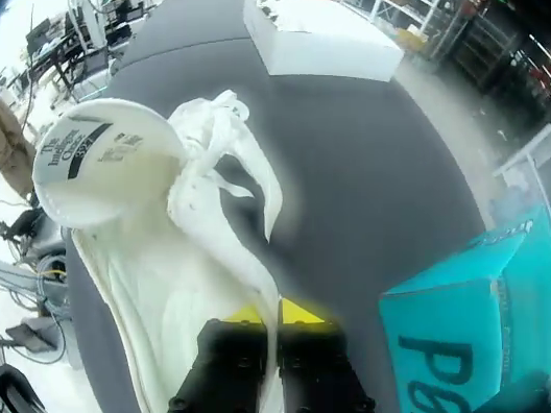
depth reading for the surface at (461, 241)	0.267 m.
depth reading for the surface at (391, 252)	0.248 m.
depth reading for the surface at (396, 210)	0.274 m.
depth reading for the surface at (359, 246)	0.248 m.
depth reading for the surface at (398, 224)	0.266 m.
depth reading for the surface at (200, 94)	0.332 m.
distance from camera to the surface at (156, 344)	0.149 m.
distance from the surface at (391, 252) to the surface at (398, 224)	0.043 m.
